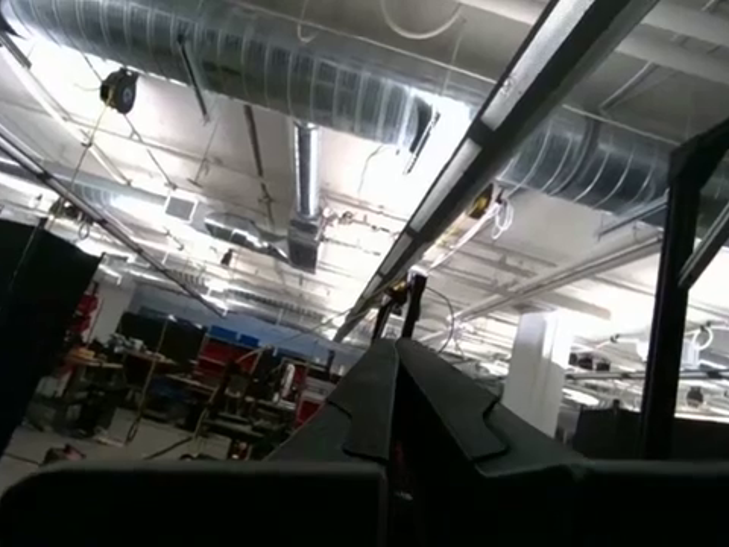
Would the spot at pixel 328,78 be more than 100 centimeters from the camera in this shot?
yes
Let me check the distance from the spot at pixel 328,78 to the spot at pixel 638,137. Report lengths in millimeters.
~1557 millimeters
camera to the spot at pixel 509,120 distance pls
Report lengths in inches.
~62.6 inches
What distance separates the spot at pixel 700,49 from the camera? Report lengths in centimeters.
~209.1 centimeters
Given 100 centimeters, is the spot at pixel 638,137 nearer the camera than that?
no
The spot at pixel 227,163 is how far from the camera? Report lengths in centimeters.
~444.7 centimeters
